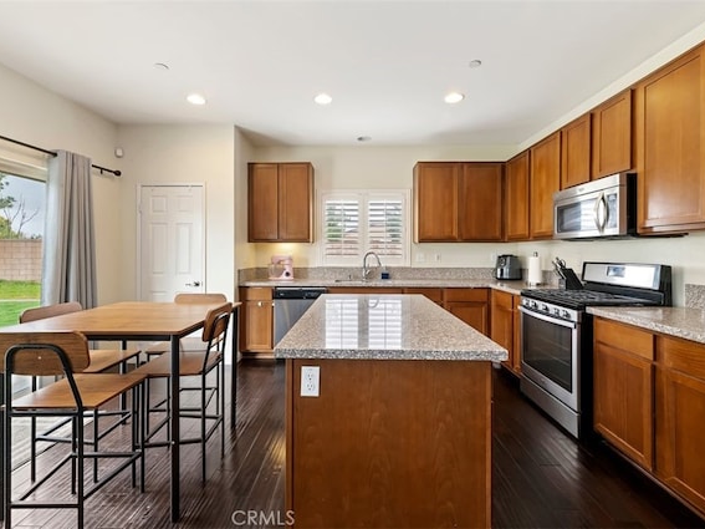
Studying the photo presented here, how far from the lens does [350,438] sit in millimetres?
1286

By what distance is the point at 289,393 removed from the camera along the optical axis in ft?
4.23

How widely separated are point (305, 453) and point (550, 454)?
1788 mm

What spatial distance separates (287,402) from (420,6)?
223cm

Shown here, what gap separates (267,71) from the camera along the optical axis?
2764 mm

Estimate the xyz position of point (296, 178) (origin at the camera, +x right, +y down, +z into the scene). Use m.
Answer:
(-0.70, -1.07, 4.40)

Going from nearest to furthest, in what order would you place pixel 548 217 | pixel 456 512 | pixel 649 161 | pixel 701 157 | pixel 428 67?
pixel 456 512 → pixel 701 157 → pixel 649 161 → pixel 428 67 → pixel 548 217

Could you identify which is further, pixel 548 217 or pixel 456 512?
pixel 548 217

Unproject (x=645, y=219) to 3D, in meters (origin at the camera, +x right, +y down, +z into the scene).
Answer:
(1.91, -0.29, 2.29)

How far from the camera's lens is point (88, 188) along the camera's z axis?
11.1 ft

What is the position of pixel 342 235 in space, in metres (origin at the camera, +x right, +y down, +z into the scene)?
(-0.13, -0.39, 4.74)

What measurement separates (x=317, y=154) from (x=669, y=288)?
3852 millimetres

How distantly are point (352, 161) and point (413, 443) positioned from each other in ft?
13.1

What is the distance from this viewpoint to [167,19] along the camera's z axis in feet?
7.06

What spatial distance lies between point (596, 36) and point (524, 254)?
105 inches

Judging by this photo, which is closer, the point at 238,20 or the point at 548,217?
the point at 238,20

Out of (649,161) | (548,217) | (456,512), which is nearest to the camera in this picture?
(456,512)

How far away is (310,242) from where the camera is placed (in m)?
4.51

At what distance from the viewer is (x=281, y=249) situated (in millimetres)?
4756

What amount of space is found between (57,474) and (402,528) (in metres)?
2.02

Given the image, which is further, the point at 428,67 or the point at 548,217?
the point at 548,217

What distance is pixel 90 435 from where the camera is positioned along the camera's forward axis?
244cm

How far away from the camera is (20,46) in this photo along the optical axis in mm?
2450
